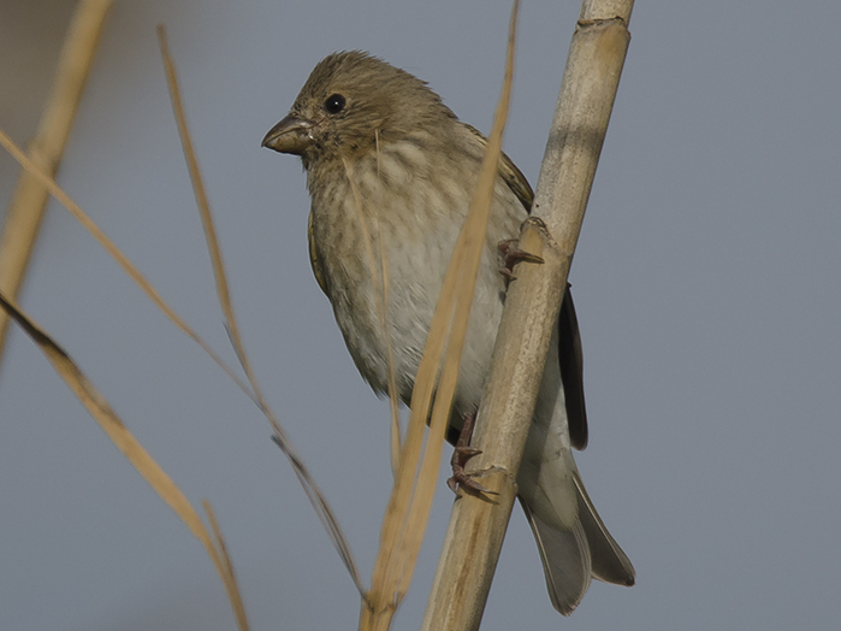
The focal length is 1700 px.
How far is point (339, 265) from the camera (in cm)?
37.6
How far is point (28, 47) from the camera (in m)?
0.280
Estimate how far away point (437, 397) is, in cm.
19.8
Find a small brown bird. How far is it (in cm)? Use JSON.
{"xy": [412, 235], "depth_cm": 36.0}
